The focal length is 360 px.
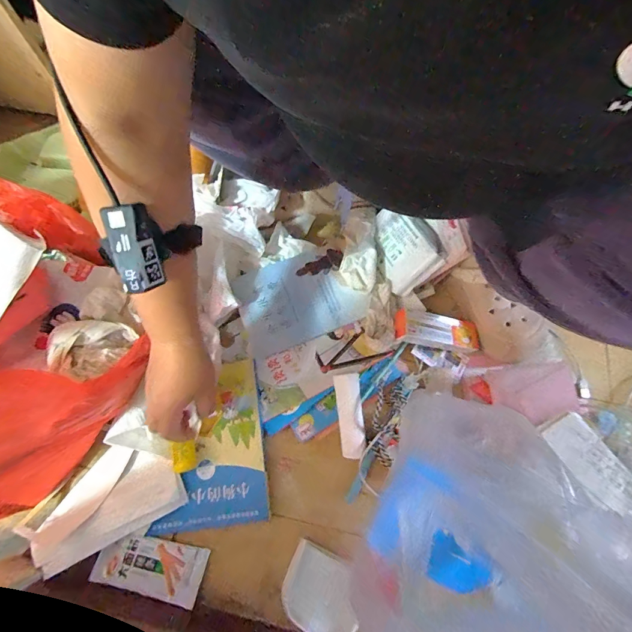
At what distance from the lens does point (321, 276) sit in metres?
0.584

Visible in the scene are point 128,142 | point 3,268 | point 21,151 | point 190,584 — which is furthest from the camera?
point 21,151

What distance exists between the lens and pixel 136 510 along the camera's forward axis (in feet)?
1.550

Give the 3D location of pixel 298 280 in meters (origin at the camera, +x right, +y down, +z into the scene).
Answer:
(-0.029, -0.057, 0.584)

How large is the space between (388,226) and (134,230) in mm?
410

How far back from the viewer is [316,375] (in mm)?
540

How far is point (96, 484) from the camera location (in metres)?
0.496

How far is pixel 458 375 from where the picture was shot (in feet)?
1.889

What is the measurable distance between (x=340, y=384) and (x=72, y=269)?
390 millimetres

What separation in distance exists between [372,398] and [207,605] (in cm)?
33.9

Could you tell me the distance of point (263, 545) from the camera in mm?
496

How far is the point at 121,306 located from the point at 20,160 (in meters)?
0.497

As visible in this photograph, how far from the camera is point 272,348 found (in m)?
0.555

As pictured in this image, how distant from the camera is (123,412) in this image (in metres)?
0.489

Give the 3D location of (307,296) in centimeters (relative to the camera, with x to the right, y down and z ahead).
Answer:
(-1.3, -3.1, 57.2)

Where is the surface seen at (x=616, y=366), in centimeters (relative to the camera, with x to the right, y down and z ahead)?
(48.9, 8.2, 58.4)

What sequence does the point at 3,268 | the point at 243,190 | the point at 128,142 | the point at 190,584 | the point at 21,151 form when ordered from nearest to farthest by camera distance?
the point at 128,142 < the point at 3,268 < the point at 190,584 < the point at 243,190 < the point at 21,151

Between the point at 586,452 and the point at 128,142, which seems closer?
the point at 128,142

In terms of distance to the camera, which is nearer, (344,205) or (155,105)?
(155,105)

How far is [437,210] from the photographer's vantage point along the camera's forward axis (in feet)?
0.998

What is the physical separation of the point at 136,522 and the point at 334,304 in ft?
1.318

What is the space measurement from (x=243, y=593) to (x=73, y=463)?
0.942 feet

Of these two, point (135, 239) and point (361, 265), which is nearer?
point (135, 239)
